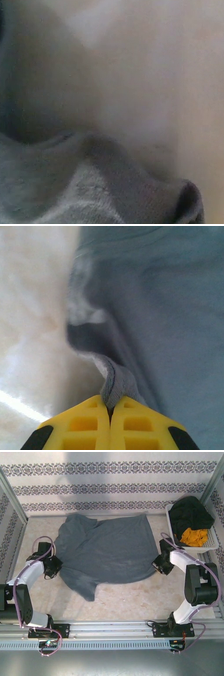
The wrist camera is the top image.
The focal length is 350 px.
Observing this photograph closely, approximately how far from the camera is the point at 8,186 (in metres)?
0.093

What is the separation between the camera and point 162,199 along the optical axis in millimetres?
83

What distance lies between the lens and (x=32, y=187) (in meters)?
0.092

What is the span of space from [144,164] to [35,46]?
0.129ft

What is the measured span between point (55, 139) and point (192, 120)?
0.116ft

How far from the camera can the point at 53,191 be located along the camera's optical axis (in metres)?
0.091

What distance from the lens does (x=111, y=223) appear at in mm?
89

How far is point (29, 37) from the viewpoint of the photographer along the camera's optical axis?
0.286 ft

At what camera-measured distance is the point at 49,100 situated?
9.1 centimetres

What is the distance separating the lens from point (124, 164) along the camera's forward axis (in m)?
0.086

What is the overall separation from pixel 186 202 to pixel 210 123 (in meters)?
0.021

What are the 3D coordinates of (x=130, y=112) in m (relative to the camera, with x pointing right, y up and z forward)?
(0.005, 0.000, 0.085)

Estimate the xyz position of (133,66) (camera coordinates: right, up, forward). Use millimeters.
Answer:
(5, 11, 82)

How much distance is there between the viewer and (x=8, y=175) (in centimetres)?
9.3

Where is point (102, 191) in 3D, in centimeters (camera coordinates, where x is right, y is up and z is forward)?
(-0.2, -2.0, 8.8)

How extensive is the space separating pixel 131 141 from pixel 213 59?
1.14 inches

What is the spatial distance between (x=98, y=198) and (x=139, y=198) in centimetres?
1.1
